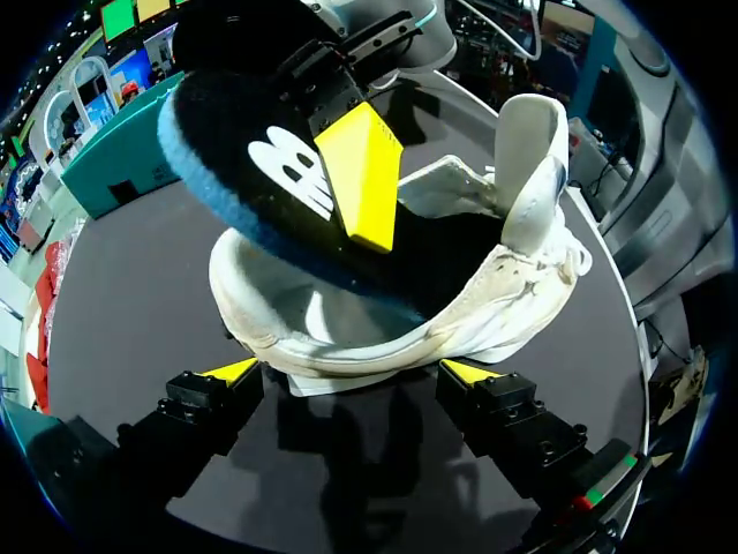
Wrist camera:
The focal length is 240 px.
### Give me the depth of the surface at x=434, y=74.
approximately 575mm

### what depth is the surface at x=251, y=282 at
approximately 81mm

### What's the camera's distance to the surface at x=546, y=371?
approximately 161mm

### the depth at the surface at x=489, y=458?
approximately 130mm

### Can you tell if the surface at x=170, y=204 is more than 600mm away from the camera? Answer yes or no.
no

### How much distance lies between the surface at x=434, y=74 and the surface at x=489, y=458, point to point?
approximately 933mm

### Can you tell how far the surface at x=156, y=287 is from the camera?
approximately 198mm

